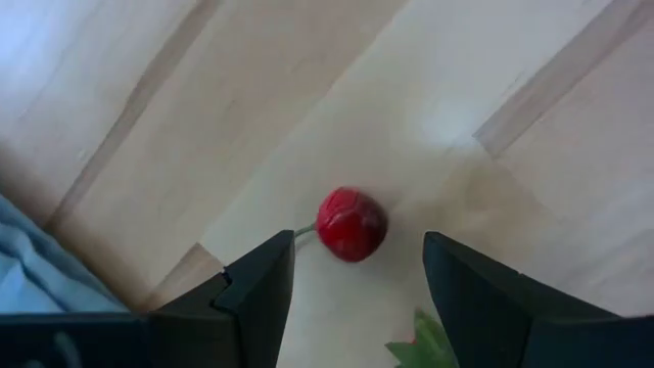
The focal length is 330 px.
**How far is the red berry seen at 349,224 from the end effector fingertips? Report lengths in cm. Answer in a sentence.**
The distance separating the red berry seen at 349,224 from the fingertips is 1.2 cm.

